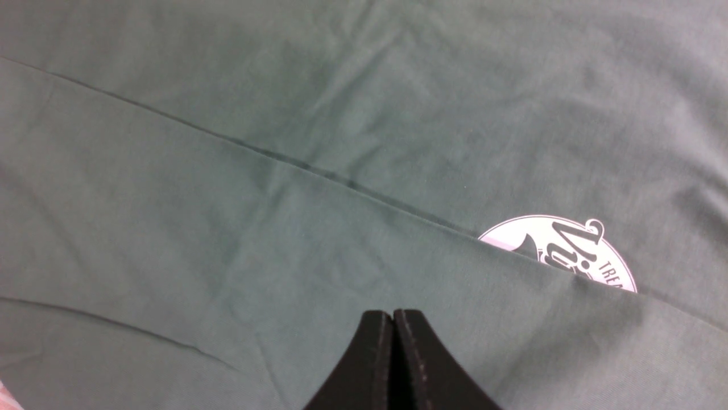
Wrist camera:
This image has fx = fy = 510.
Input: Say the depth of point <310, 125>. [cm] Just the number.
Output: 27.9
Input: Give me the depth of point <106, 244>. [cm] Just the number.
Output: 27.7
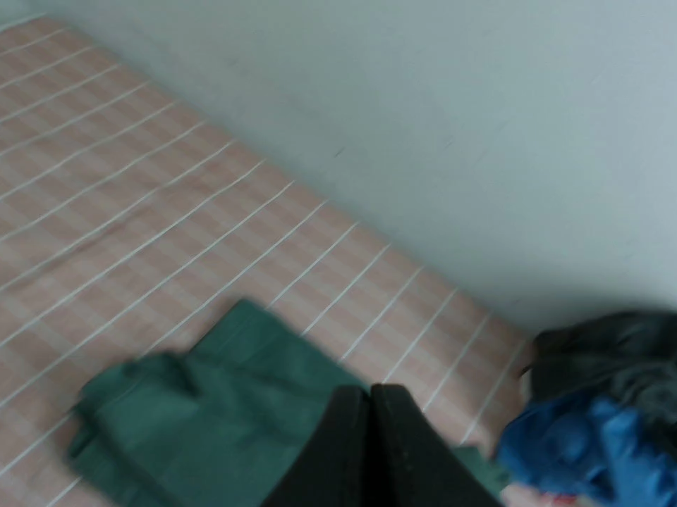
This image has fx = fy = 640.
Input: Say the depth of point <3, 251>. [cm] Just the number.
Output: 67.3
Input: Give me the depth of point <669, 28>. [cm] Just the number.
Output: 45.7
